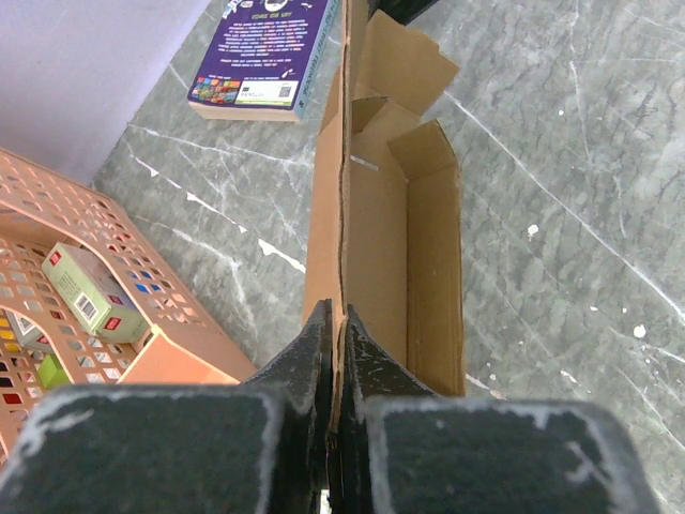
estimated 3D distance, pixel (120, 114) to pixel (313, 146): 291 mm
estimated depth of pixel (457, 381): 286 mm
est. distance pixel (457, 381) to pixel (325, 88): 304 mm
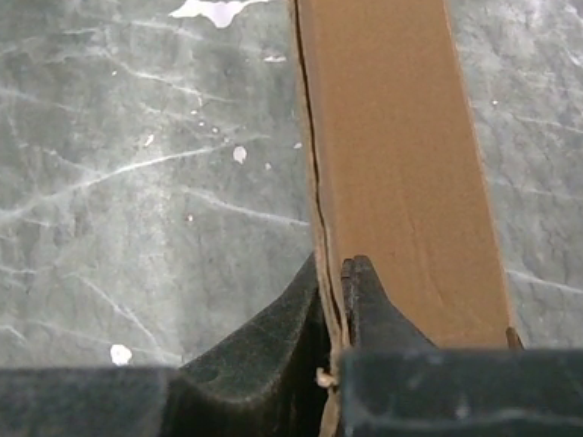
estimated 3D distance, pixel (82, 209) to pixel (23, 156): 44 mm
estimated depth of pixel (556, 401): 33 mm
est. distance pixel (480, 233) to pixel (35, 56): 261 mm
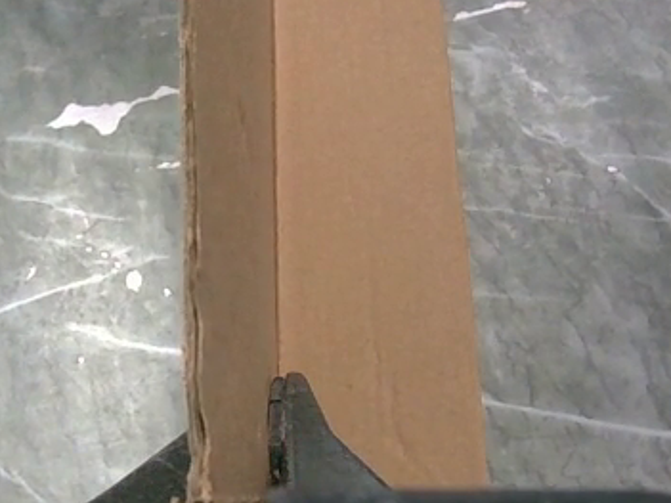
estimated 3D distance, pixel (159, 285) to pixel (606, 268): 173 mm
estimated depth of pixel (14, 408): 292 mm
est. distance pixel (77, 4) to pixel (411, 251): 251 mm
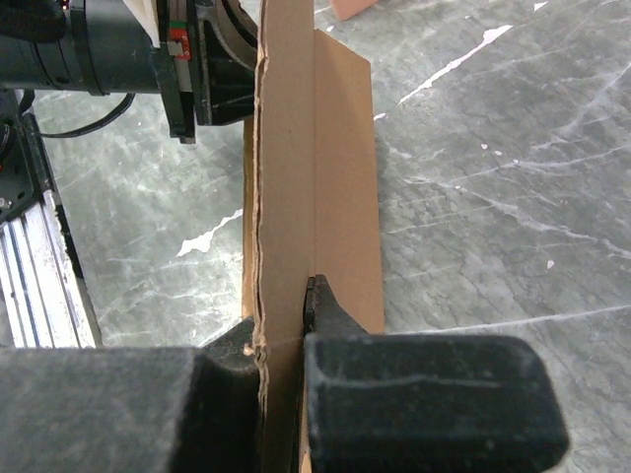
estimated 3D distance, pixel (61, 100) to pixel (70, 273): 206 mm
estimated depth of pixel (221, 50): 214 mm
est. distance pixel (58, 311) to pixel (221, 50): 312 mm
